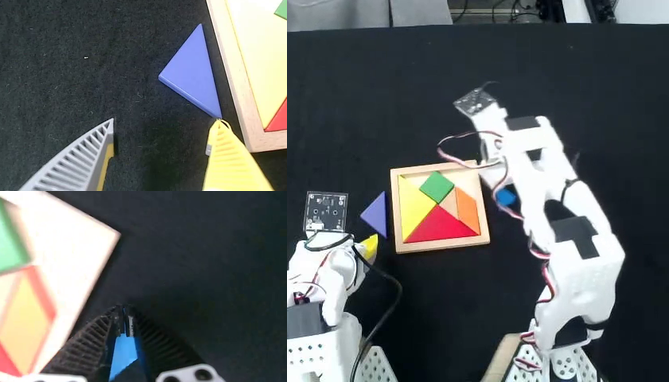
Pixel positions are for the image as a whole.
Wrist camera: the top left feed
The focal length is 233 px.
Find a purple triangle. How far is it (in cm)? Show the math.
Position in the image: (192, 72)
Edges: (161, 81), (211, 70)
Size in the image = √((211 − 161)² + (81 − 70)²) = 51 px
True size ≈ 3.3 cm
Depth = focal length × true size ÷ size in the image = 233 × 3.3 ÷ 51 = 15.1 cm
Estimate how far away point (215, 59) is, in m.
0.156
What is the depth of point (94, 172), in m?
0.093
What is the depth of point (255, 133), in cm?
13.4
